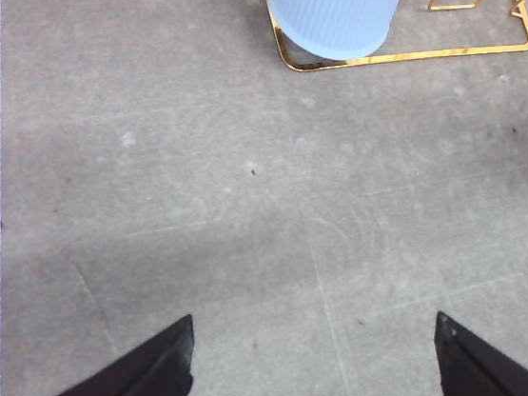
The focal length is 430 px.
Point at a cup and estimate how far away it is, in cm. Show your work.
Position in the image: (333, 27)
Endpoints: (281, 28), (388, 28)
Span in pixels = 388 − 281 = 107 px
Physical span ≈ 6.9 cm
Distance from the camera = focal length × physical span / span in pixels = 430 × 6.9 / 107 = 27.7 cm
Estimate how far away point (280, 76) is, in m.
0.32
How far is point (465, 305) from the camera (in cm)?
30.3
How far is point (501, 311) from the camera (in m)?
0.31
